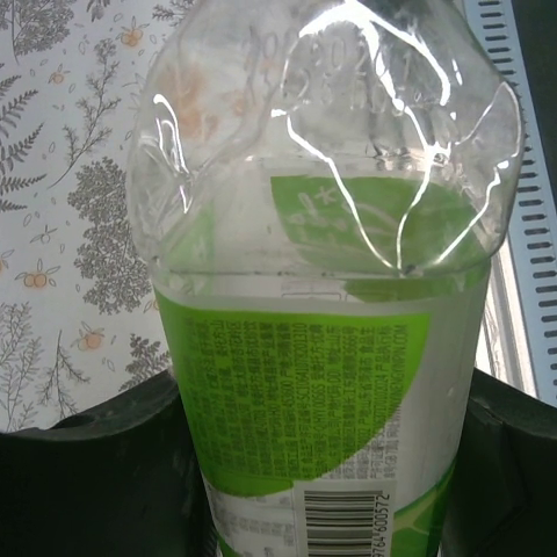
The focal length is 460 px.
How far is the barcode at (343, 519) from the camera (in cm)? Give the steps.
Real size ≈ 1.6 cm
Edges: (301, 519), (391, 519)
Size in the image = 391 − 301 = 90 px
Depth = focal length × real size / size in the image = 460 × 1.6 / 90 = 8.2 cm
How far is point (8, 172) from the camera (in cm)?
34.4
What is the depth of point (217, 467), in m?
0.078
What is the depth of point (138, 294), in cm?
32.9
